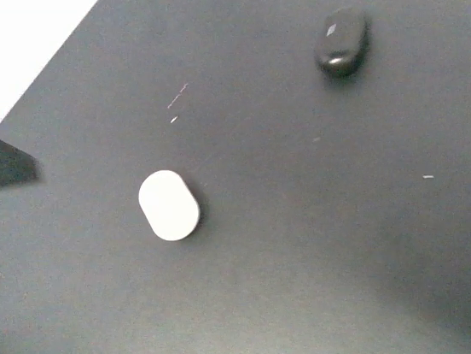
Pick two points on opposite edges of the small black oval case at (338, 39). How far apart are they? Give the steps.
Actual size ≈ 4.0 cm
Edges: (321, 33), (365, 50)
Size in the image = sqrt((365 - 321)^2 + (50 - 33)^2) = 47 px
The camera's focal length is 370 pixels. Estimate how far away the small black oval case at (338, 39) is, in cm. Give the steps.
Depth = focal length * actual size / size in the image = 370 * 4.0 / 47 = 31.5 cm
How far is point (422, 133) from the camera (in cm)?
26.7
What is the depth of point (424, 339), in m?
0.22
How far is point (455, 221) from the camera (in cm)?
23.6
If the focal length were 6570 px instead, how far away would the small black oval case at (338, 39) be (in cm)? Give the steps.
Depth = focal length * actual size / size in the image = 6570 * 4.0 / 47 = 559.1 cm
